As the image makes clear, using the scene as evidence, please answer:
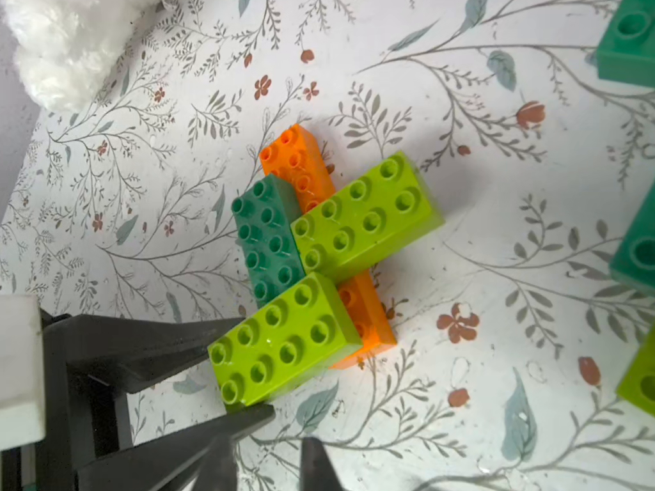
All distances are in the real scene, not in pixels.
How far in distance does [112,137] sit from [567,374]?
404 mm

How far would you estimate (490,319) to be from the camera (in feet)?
0.658

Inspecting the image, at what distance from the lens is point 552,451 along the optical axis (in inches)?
7.17

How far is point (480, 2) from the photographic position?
230 millimetres

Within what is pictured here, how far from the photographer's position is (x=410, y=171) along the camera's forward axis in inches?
7.56

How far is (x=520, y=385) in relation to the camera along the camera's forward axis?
19.1 cm

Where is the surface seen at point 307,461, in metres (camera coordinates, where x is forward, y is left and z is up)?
(0.088, 0.005, -0.040)

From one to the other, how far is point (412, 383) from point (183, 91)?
0.928 ft

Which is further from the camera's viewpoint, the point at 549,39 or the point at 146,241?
the point at 146,241

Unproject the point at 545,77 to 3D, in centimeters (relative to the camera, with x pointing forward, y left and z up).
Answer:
(20.7, -9.7, 7.2)

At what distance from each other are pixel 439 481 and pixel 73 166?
0.438 m

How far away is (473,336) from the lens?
203 mm

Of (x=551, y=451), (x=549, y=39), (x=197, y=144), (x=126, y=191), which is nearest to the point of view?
(x=551, y=451)

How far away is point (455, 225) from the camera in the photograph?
0.707ft

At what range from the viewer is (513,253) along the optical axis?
201mm

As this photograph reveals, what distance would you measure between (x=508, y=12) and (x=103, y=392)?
0.846 feet

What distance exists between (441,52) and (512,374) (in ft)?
0.501

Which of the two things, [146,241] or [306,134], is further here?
[146,241]

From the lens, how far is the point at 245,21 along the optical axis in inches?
12.84

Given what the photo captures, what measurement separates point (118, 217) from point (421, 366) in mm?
290

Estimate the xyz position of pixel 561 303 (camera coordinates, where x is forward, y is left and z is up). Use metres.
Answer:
(0.189, -0.092, -0.021)

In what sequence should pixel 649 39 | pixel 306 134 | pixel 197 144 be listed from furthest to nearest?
pixel 197 144
pixel 306 134
pixel 649 39
